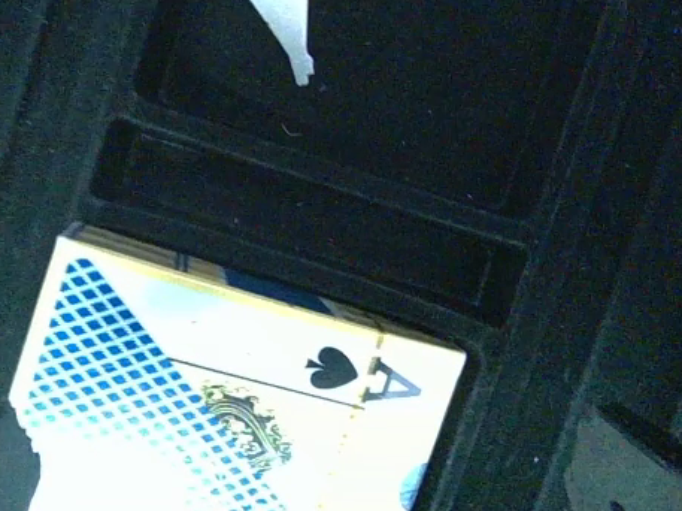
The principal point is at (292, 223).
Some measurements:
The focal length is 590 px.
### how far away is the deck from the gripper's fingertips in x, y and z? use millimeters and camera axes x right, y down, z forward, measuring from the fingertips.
(-14, 12, 31)

